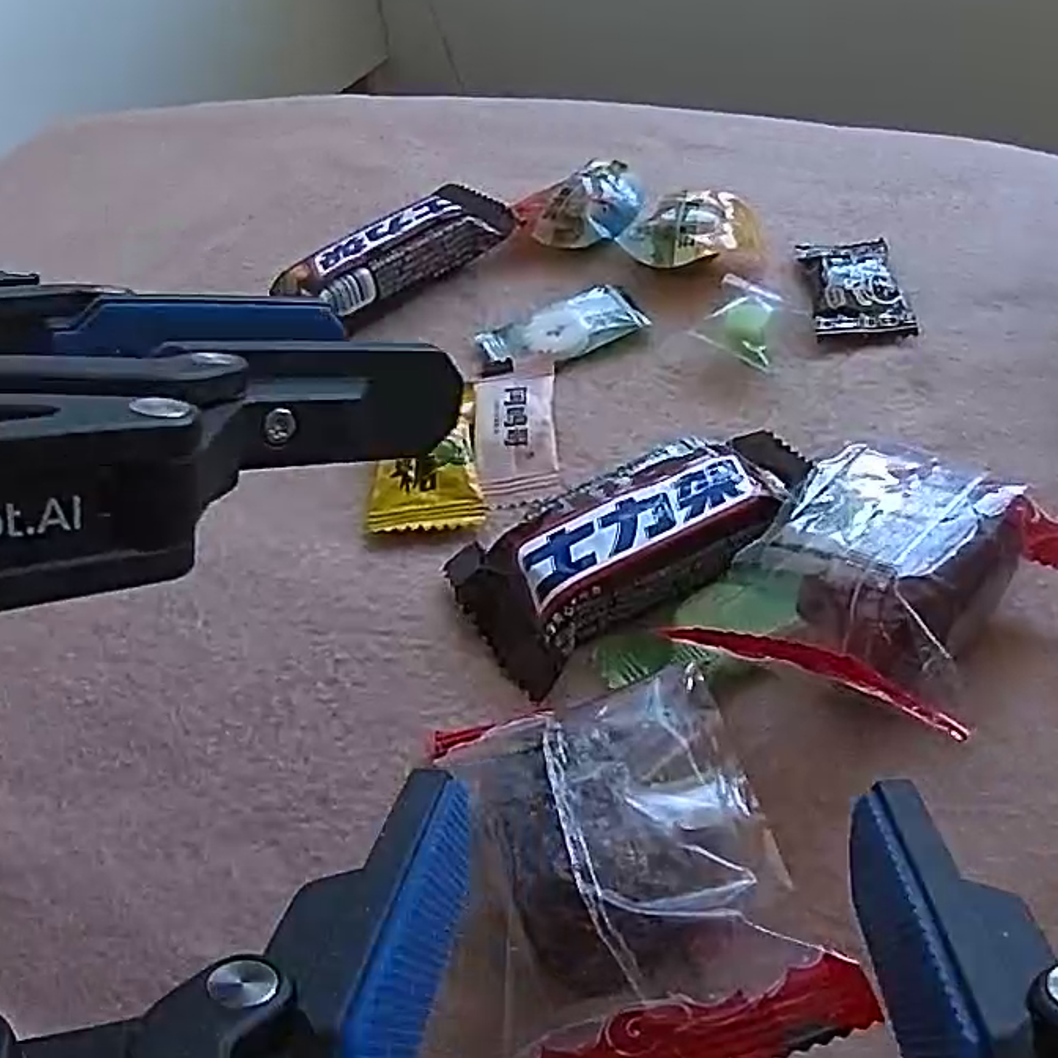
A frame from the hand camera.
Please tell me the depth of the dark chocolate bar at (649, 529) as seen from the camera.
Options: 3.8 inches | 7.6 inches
7.6 inches
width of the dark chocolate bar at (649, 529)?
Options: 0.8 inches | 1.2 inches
1.2 inches
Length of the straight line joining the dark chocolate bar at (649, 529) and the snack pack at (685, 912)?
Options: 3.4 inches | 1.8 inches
3.4 inches
